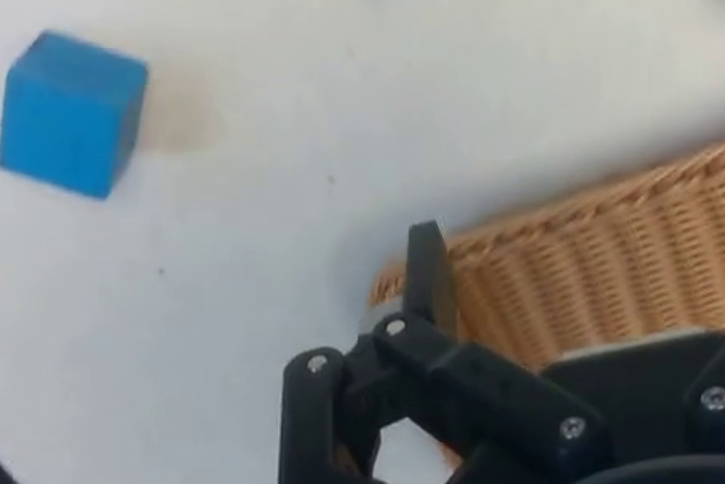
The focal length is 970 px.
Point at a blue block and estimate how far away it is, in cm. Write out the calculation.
Position in the image: (74, 95)
Endpoints: (48, 181), (92, 45)
Size in pixels = √((92 − 48)² + (181 − 45)²) = 143 px
Real size ≈ 6.7 cm
Distance from the camera = focal length × real size ÷ size in pixels = 970 × 6.7 ÷ 143 = 45.4 cm
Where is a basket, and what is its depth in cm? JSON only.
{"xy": [681, 243], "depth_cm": 50.8}
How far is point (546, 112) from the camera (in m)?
0.476
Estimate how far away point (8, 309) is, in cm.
55.6
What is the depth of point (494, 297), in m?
0.530
